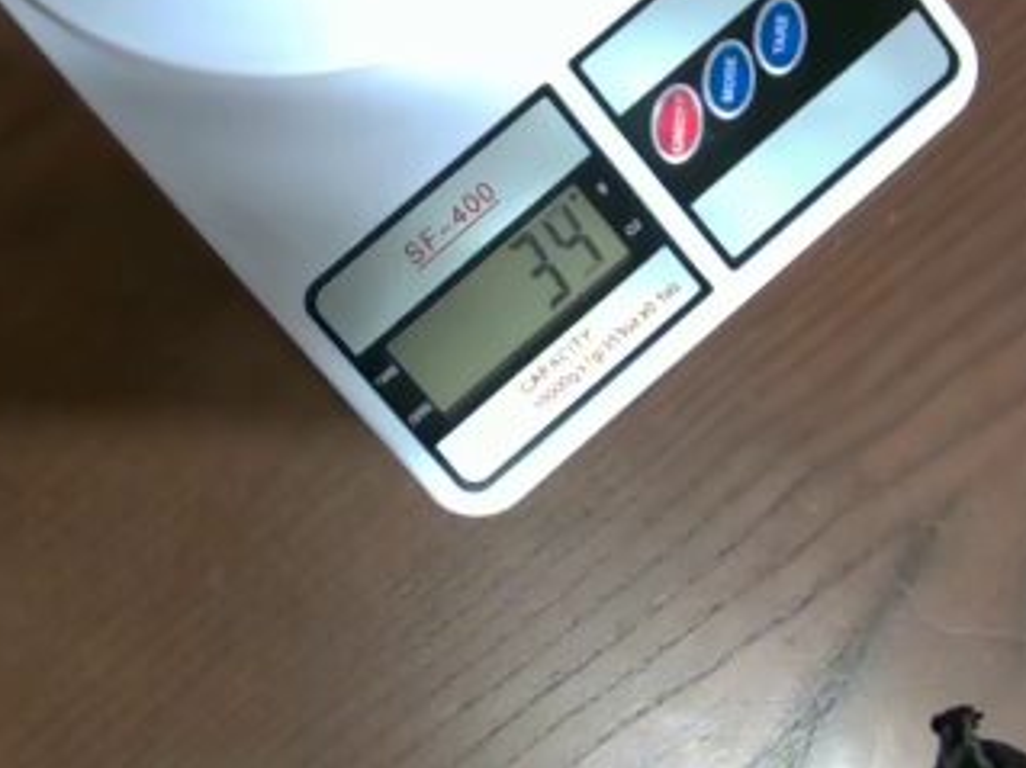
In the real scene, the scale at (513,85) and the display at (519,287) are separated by 4.1 cm, point to point.
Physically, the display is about 5.1 cm in length.
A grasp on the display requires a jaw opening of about 1.9 cm.
